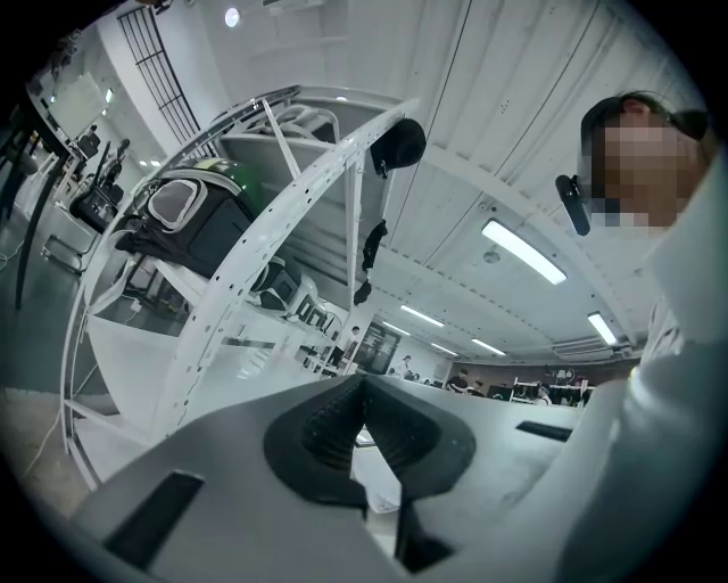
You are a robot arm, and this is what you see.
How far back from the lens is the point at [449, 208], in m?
1.829 m
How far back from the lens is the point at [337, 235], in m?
0.723 m
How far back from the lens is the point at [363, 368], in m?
4.815 m
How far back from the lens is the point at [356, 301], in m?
2.074 m
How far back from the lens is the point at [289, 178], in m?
0.495 m
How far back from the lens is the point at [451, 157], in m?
1.257 m
